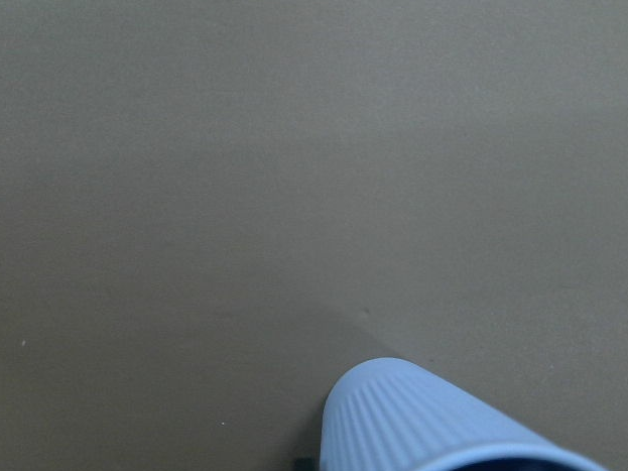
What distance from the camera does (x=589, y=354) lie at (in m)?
0.22

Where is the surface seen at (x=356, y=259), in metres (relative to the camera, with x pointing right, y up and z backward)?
(0.019, -0.011, -0.209)

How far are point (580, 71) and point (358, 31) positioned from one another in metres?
0.10

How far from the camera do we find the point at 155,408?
20.4cm

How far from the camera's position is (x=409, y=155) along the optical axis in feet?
0.69

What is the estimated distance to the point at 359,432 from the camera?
183 millimetres

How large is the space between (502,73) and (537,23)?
0.092 ft

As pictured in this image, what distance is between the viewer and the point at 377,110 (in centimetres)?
20.7

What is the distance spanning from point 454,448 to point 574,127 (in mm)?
151

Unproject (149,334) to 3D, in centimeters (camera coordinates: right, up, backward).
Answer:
(-7.1, -4.3, -20.2)

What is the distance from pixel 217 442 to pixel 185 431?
15 mm

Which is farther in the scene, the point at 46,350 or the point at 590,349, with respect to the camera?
the point at 590,349

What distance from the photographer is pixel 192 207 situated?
0.660 ft

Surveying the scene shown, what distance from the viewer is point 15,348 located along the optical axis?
19.7 cm

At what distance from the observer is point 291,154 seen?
0.669 ft

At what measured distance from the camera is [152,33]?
19.6 centimetres

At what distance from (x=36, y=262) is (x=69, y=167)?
0.04 meters

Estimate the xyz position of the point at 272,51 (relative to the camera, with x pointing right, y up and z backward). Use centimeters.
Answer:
(-1.8, 7.9, -20.1)

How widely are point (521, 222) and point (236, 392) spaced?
0.15 m

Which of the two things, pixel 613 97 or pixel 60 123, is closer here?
pixel 60 123
